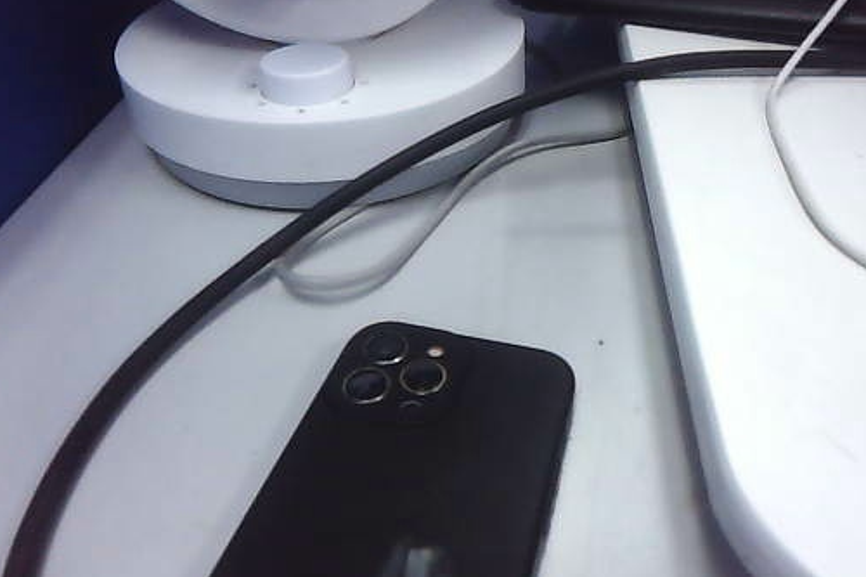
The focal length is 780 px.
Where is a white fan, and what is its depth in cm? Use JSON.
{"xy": [316, 68], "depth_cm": 33.9}
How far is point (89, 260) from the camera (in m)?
0.328
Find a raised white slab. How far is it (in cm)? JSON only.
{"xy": [827, 399], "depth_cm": 20.0}
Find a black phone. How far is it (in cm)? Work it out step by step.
Position in the image: (430, 468)
Opposite edges: (264, 485), (544, 541)
Size in the image = √((544 − 264)² + (541 − 485)²) = 286 px
Actual size ≈ 8.0 cm
Depth = focal length × actual size ÷ size in the image = 780 × 8.0 ÷ 286 = 21.8 cm
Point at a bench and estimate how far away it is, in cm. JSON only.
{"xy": [135, 328], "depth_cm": 29.5}
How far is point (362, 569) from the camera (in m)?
0.202
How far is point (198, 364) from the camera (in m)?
0.280
